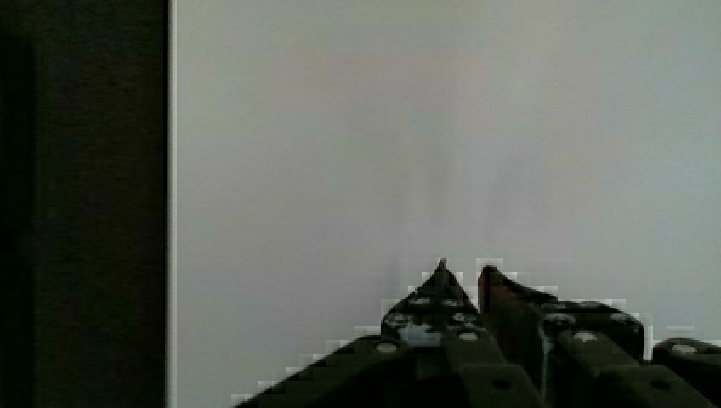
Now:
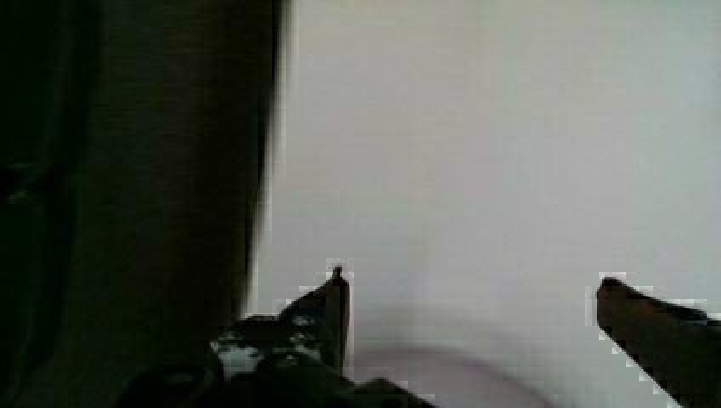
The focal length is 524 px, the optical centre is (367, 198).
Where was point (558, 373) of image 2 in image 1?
out of view
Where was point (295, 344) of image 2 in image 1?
on the gripper
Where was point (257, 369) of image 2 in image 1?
on the gripper
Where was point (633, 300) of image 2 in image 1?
on the gripper
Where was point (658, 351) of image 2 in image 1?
on the gripper
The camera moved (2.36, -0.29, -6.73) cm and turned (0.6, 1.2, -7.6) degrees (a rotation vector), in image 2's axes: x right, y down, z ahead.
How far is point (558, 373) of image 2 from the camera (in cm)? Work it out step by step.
In image 1: out of view, so can't triangulate
Depth by eye ≈ 24.1 cm
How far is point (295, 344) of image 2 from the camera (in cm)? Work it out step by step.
In image 1: it moves with the camera, so can't triangulate
Depth by eye ≈ 11.0 cm
